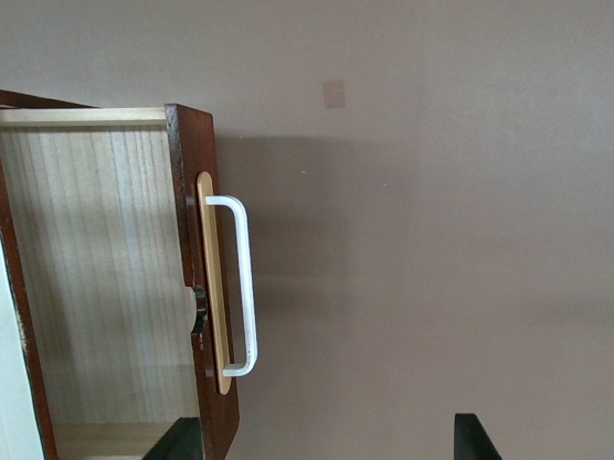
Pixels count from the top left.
The gap between the jaw tips and the white bar handle at (244,285) is about 24 centimeters.
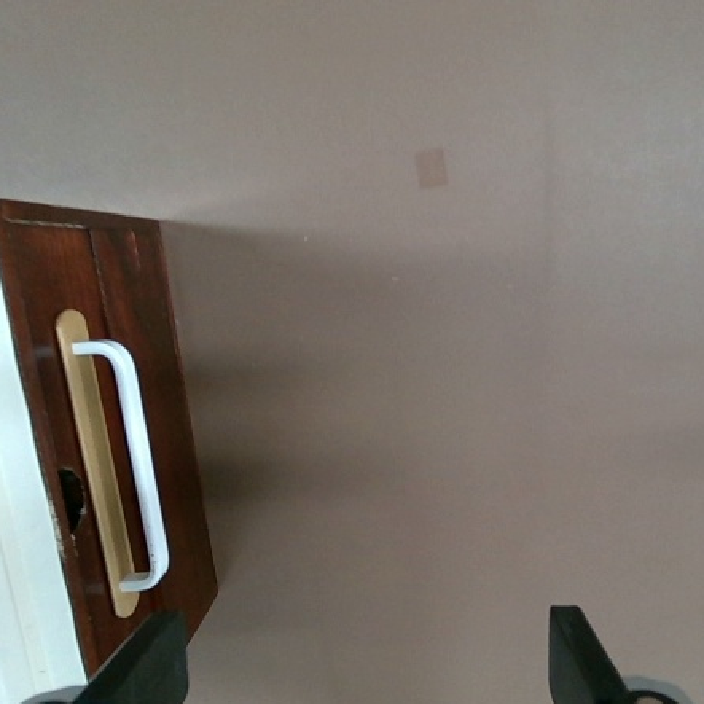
The gap between the jaw tips and the handle at (144,459) is about 29 centimeters.
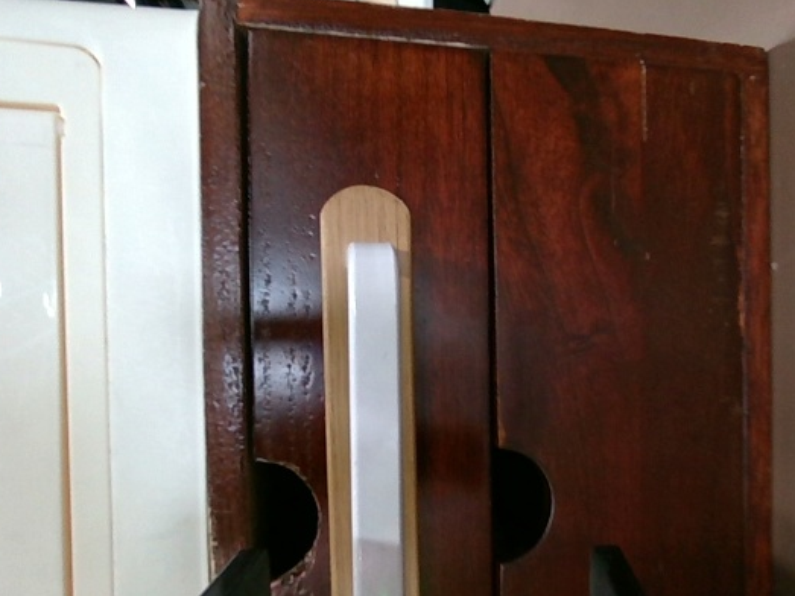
The gap between the jaw tips and the handle at (377,472) is about 2 centimeters.
